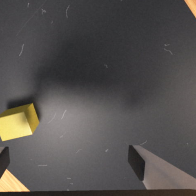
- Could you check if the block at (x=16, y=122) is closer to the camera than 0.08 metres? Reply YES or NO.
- NO
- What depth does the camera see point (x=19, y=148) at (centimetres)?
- Looks like 16.5 centimetres.
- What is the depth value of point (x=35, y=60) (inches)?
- Around 5.7 inches.
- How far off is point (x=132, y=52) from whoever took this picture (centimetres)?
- It's roughly 15.2 centimetres from the lens.
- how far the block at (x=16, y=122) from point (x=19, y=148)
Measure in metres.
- ~0.051 metres
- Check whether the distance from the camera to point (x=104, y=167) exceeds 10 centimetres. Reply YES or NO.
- YES
